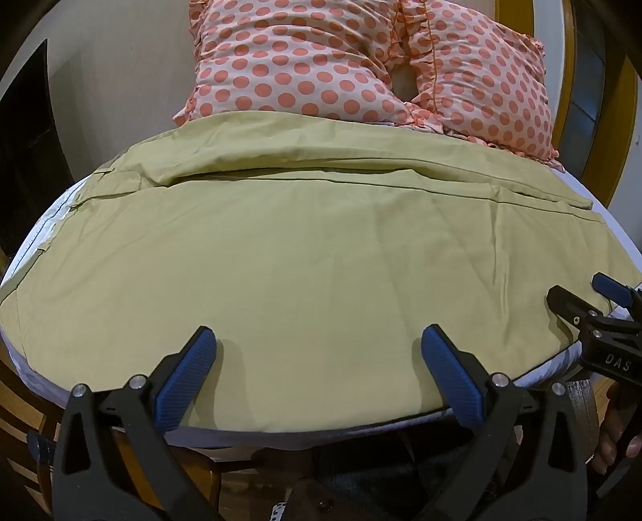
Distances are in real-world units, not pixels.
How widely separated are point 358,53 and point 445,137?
250mm

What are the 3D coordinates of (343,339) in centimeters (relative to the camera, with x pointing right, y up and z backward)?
(1.1, -3.7, -11.4)

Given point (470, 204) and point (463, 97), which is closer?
point (470, 204)

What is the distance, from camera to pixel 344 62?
35.1 cm

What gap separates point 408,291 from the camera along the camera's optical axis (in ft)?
0.434

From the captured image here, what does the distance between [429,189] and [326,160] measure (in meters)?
0.104

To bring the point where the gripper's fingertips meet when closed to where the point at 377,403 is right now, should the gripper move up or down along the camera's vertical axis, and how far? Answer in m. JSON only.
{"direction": "down", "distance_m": 0.025}

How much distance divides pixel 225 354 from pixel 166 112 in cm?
68.6

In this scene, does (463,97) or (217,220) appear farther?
(463,97)

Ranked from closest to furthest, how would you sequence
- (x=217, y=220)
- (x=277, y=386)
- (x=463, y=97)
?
(x=277, y=386) < (x=217, y=220) < (x=463, y=97)

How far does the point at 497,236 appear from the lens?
17.1 cm

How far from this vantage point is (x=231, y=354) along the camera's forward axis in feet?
0.351

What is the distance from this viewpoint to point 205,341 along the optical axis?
95 mm

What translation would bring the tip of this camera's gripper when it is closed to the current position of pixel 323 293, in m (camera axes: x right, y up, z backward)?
(0.002, 0.018, -0.002)

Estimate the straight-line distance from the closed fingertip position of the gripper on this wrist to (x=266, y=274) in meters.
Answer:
0.044

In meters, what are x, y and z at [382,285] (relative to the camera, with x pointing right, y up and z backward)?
(0.036, -0.013, -0.136)

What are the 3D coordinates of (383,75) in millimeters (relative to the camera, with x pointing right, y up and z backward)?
(140, 409, -410)

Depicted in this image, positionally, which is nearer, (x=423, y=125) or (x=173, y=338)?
(x=173, y=338)

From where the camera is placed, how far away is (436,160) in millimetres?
263

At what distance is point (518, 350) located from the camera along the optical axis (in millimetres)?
99

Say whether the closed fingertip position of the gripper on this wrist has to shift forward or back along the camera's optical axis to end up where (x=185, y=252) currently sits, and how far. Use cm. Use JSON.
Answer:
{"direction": "forward", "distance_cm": 2.4}

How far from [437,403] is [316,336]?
67 millimetres

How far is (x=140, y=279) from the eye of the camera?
13.6cm

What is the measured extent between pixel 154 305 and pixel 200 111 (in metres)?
0.384

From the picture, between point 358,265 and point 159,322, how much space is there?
0.122 m

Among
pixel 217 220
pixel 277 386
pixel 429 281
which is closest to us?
pixel 277 386

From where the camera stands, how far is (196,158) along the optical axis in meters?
0.222
